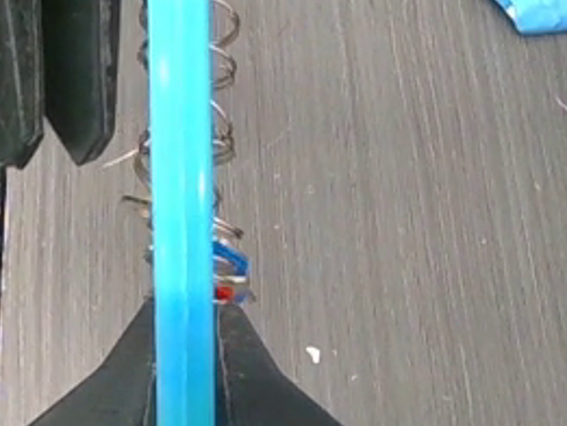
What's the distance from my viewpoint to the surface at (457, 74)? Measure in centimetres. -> 59.3 centimetres
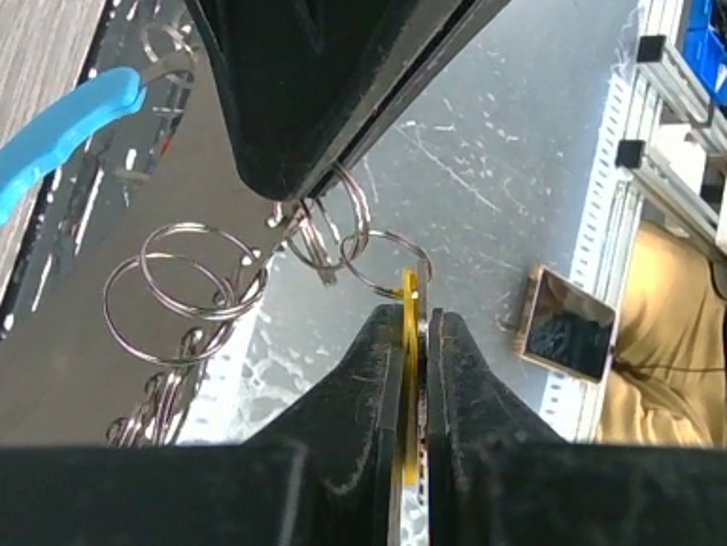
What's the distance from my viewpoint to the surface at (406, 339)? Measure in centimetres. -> 12.4 centimetres
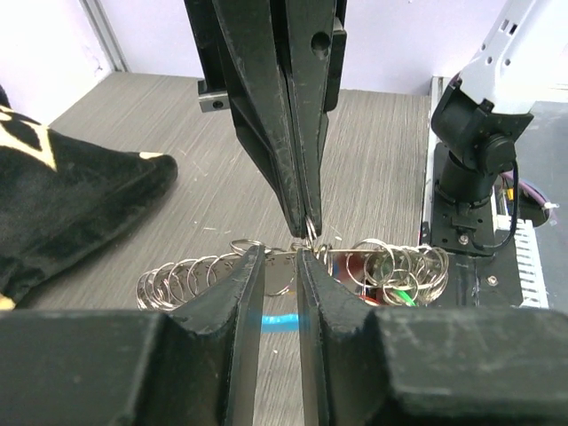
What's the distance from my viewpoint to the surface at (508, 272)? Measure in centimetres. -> 38.2 centimetres
